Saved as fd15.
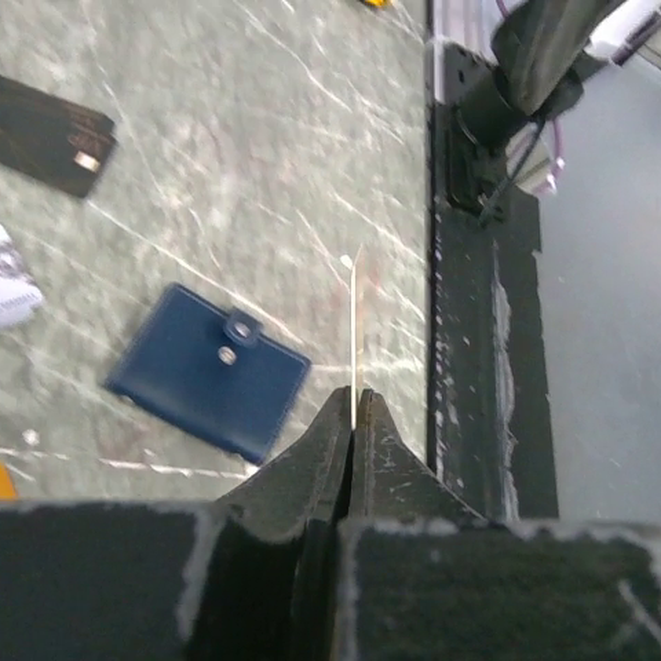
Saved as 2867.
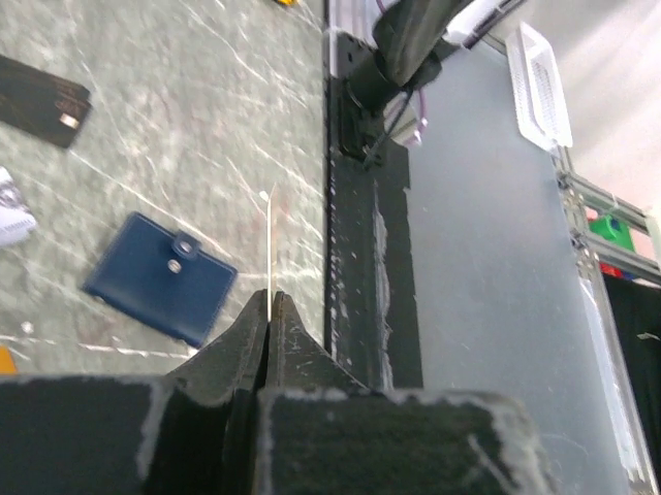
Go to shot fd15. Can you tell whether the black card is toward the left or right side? left
